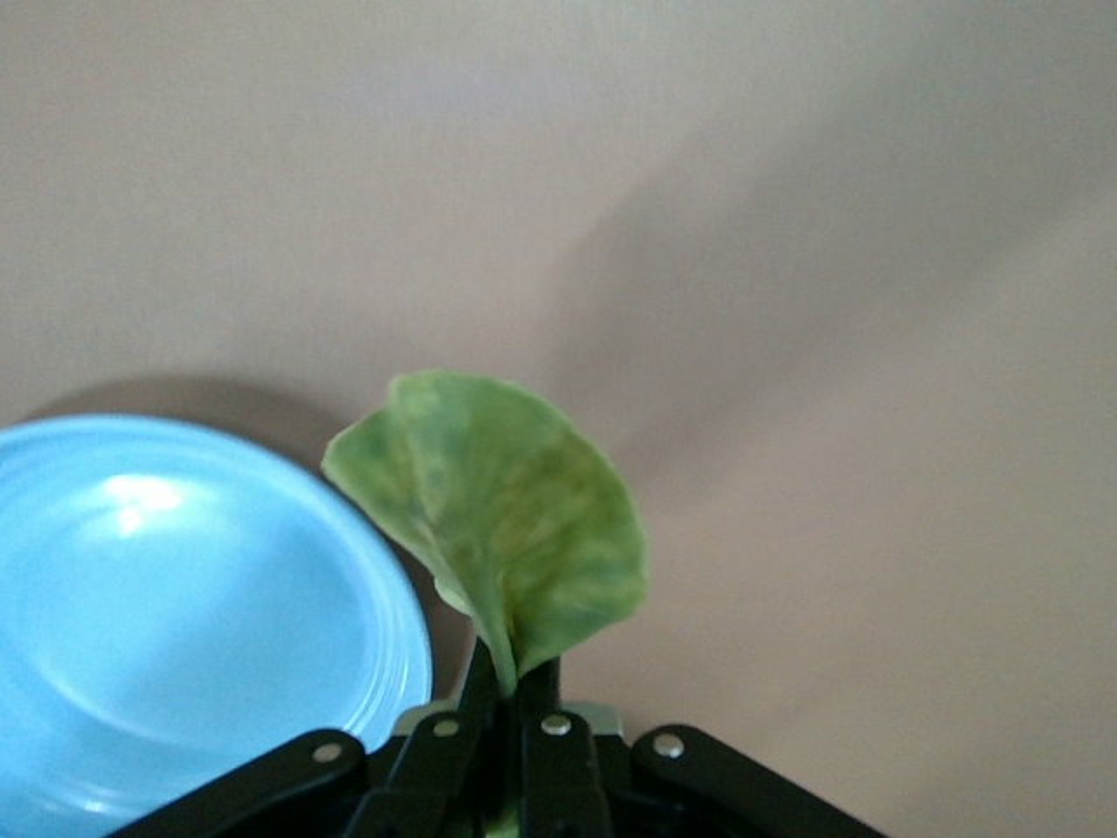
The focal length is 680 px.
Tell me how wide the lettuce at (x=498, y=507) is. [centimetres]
I'd put it at 4.7 centimetres.
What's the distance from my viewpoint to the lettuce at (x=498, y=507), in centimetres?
About 15.2 centimetres.
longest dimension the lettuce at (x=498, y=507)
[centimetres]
Somewhere around 7.5 centimetres.
